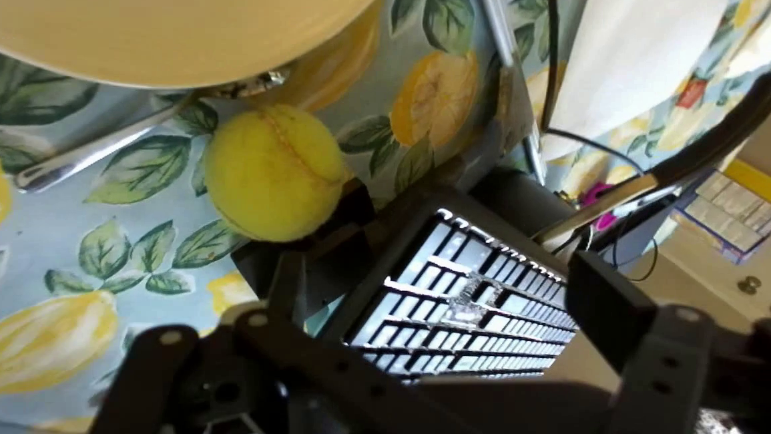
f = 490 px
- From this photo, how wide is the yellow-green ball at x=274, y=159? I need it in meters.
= 0.06
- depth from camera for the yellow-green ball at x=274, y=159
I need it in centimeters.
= 20
